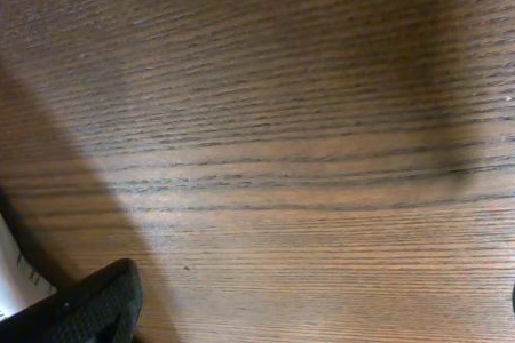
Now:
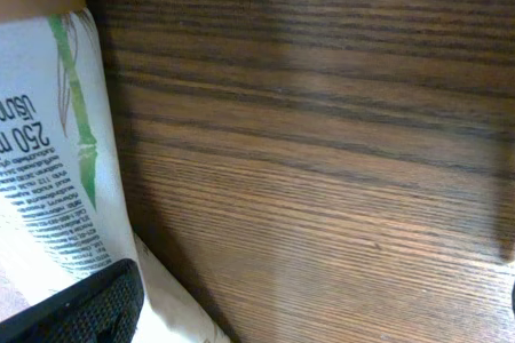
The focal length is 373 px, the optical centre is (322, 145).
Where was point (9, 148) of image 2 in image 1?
out of view
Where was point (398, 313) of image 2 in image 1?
[223, 310]
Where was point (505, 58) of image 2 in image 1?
[173, 146]
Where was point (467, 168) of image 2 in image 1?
[195, 208]
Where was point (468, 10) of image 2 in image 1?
[143, 126]
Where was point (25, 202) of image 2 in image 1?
out of view
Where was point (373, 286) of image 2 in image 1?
[199, 294]
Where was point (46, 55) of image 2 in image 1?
out of view
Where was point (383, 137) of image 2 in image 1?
[148, 200]
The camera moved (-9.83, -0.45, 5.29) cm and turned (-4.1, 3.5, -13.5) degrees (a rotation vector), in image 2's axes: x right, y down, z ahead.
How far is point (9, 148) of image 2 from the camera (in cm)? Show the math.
In image 1: out of view, so can't triangulate
Depth by eye ≈ 7.6 cm
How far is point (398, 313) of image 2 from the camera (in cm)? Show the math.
In image 1: (223, 310)
Lens distortion: small
With the camera's turn undone = (223, 310) rotated by (4.1, -3.5, 13.5) degrees = (169, 252)
Parallax in x = 169 − 398 = -229 px
Pixels from centre = 169 − 322 = -153 px
Depth = (focal length × move right − pixels from centre × move ahead) ÷ parallax = (373 × (-9.83) − (-153) × 5.29) ÷ (-229) = (-3666.59 − (-809.37)) ÷ (-229) = -2857.22 ÷ (-229) = 12.5 cm
